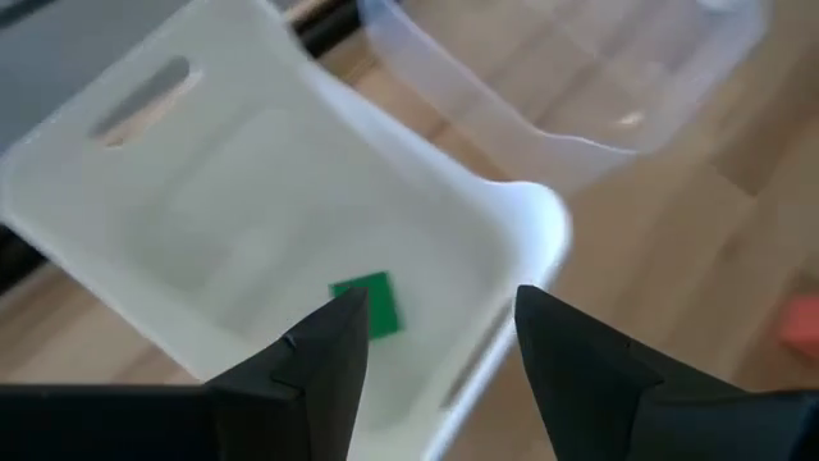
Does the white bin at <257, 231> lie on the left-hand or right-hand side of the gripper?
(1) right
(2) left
2
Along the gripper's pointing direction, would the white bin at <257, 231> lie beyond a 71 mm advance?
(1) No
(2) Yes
2
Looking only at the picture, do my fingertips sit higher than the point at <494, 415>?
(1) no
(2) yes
2
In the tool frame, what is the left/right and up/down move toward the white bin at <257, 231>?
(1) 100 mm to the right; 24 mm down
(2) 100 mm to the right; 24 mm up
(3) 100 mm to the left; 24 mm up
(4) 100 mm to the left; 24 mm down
4
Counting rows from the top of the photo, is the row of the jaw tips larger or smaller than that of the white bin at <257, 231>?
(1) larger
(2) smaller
1
